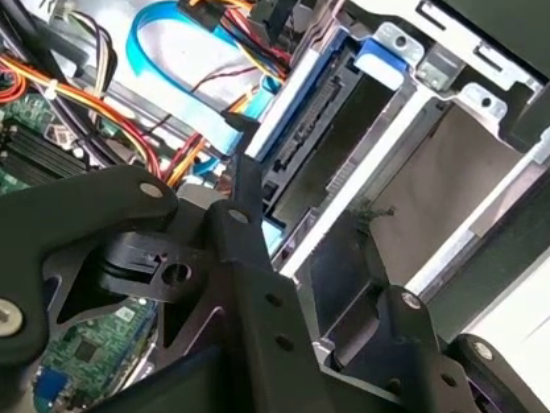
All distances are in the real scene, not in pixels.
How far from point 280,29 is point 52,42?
0.223m

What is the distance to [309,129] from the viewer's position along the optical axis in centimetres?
19.3

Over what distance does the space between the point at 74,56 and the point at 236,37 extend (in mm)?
161

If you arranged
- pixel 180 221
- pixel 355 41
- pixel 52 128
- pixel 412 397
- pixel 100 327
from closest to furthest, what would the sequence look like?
pixel 412 397, pixel 180 221, pixel 355 41, pixel 52 128, pixel 100 327

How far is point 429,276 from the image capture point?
0.198 meters

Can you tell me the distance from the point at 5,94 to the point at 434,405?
0.982ft

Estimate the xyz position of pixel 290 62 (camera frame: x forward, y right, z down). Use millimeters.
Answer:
(226, 6, -60)

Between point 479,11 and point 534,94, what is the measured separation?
0.034 metres

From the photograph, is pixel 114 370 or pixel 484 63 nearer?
pixel 484 63

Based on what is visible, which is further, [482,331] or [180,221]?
[482,331]

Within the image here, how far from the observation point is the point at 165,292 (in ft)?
0.347

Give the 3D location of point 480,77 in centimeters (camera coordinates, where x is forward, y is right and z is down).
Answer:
(17.8, 6.7, -4.2)

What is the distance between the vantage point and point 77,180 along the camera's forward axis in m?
0.099

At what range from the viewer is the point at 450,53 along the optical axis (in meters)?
0.176

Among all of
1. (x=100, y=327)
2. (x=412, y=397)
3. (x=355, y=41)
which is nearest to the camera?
(x=412, y=397)

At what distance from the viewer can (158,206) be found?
0.346 ft

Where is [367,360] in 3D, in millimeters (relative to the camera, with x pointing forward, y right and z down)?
(112, 20, 33)

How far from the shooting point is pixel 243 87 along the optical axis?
0.340 meters

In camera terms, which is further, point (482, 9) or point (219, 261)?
point (482, 9)

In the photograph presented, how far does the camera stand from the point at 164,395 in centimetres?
6.9

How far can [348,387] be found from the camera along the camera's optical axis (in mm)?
88

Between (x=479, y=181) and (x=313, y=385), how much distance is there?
0.169m
